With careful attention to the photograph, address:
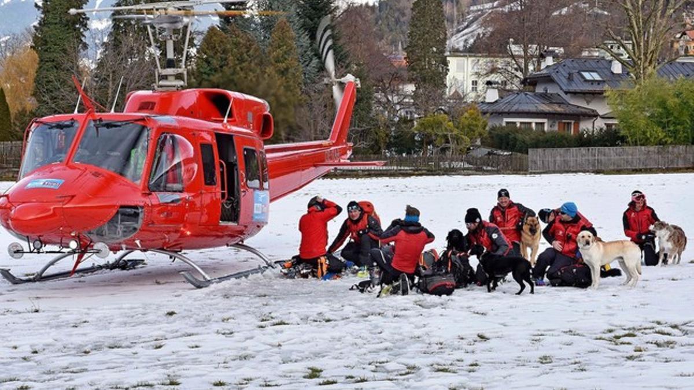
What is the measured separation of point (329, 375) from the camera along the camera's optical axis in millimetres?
6867

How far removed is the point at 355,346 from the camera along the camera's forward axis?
7953mm

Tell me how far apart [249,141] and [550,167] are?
3469cm

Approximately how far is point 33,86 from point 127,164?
5813 cm

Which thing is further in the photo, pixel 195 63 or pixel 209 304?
pixel 195 63

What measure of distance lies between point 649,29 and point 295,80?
3629 cm

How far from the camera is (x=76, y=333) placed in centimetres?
866

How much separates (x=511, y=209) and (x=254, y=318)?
16.3 ft

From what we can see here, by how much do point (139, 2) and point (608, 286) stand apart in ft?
91.4

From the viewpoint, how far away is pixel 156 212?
439 inches

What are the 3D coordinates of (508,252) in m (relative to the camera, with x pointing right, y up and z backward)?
(2.05, -0.74, -11.41)

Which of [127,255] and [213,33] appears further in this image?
[213,33]

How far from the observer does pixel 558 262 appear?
1182 cm

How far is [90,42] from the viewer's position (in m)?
60.6

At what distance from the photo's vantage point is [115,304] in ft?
34.4

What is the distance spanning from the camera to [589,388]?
20.3 ft

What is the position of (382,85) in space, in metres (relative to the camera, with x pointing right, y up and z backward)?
(2.64, 8.14, -66.31)

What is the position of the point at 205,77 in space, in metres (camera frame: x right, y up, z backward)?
(-2.68, 2.21, -16.88)

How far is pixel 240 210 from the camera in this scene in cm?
1288

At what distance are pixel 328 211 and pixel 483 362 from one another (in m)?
6.10

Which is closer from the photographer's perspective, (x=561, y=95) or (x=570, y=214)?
(x=570, y=214)

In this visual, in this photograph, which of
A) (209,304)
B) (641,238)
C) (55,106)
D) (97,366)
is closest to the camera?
(97,366)

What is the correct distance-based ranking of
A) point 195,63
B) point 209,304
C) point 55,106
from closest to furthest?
1. point 209,304
2. point 195,63
3. point 55,106
